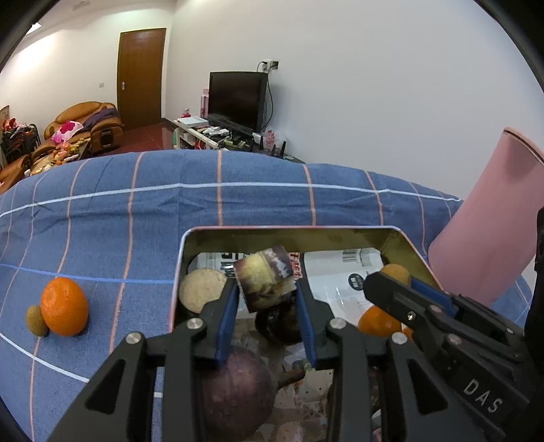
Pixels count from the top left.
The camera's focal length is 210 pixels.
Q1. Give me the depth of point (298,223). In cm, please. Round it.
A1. 20cm

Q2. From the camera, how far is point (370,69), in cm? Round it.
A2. 71cm

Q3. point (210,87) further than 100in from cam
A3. No

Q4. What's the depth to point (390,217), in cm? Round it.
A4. 22cm

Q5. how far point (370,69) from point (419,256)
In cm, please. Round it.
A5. 108cm

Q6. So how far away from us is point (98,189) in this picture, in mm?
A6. 164mm

